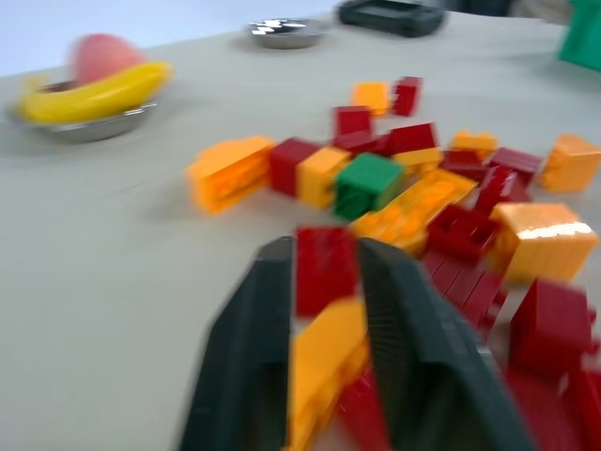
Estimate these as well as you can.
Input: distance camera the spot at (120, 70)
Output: Somewhere near 352 mm.
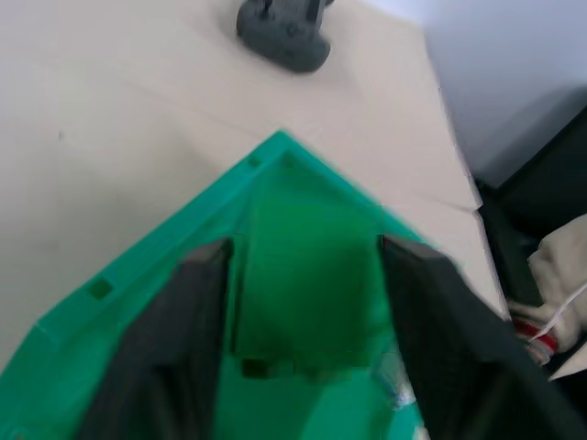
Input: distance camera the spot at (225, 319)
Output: Somewhere near 94 mm.
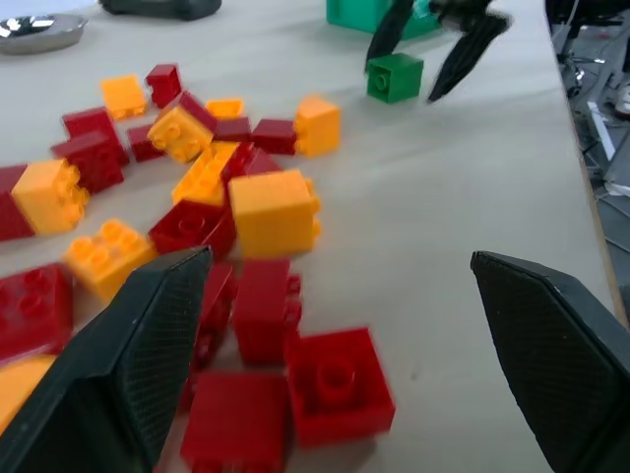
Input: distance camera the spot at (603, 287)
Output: Somewhere near 172 mm.
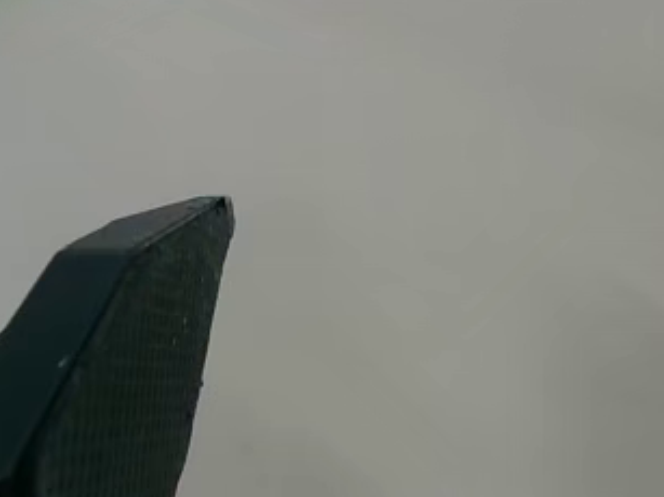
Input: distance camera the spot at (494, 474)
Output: Somewhere near 151 mm.
